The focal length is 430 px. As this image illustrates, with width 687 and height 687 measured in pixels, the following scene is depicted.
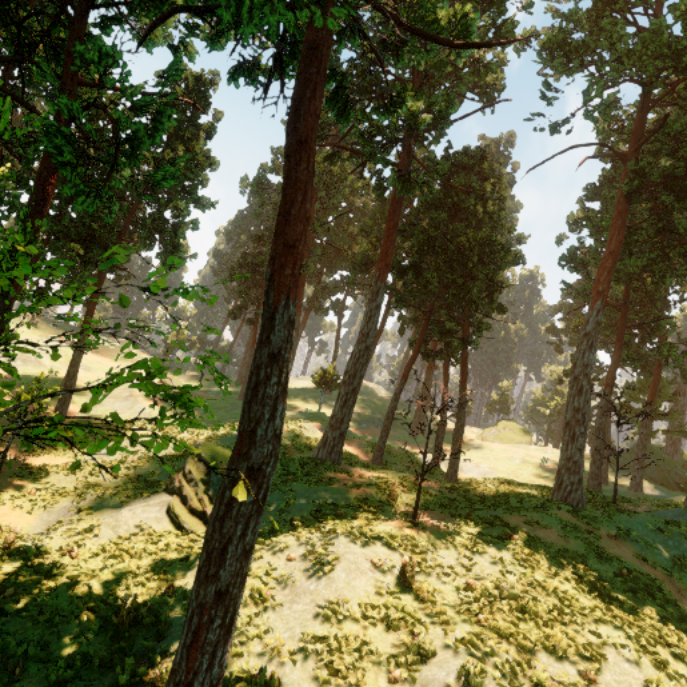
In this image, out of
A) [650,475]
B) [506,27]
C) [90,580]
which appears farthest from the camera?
[650,475]

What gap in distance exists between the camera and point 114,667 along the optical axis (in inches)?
405

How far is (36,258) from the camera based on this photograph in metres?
28.1

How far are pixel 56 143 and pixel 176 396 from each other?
28.4 ft

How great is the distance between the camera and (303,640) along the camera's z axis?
10966 millimetres

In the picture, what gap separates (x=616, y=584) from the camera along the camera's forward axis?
14.6 metres

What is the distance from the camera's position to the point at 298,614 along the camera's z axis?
11.8 meters

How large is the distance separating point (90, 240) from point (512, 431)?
176ft

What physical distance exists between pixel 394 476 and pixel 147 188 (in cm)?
2703

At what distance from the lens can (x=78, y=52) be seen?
12742 millimetres

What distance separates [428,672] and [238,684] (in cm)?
426

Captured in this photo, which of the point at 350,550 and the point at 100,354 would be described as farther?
the point at 100,354

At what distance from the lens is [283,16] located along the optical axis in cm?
613

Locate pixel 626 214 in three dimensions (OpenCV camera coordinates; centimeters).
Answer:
(1615, -754, 2483)

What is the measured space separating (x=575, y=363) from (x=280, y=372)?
21106 mm

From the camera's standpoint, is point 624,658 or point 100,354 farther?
point 100,354

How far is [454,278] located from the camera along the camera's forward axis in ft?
91.1

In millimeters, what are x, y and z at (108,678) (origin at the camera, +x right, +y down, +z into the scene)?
(-5289, 7434, 9919)

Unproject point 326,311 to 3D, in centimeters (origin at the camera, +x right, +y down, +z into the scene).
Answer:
(-259, -471, 5935)

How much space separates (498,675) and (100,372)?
172 ft

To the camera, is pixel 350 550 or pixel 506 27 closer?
pixel 350 550

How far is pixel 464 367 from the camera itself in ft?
94.3

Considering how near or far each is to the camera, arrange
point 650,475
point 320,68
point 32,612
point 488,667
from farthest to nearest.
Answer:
point 650,475 → point 32,612 → point 488,667 → point 320,68
